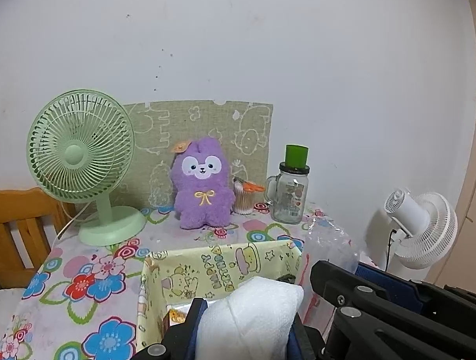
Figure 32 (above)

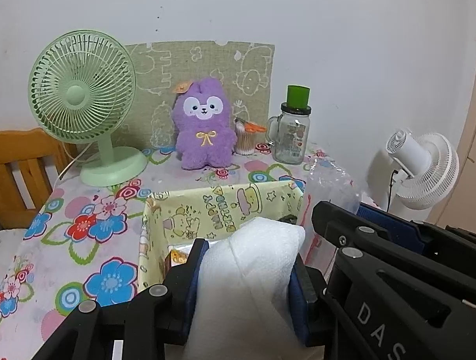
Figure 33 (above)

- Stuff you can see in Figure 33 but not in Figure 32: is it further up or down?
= down
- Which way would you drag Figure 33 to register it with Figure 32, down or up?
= down
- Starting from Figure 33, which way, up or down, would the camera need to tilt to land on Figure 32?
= up
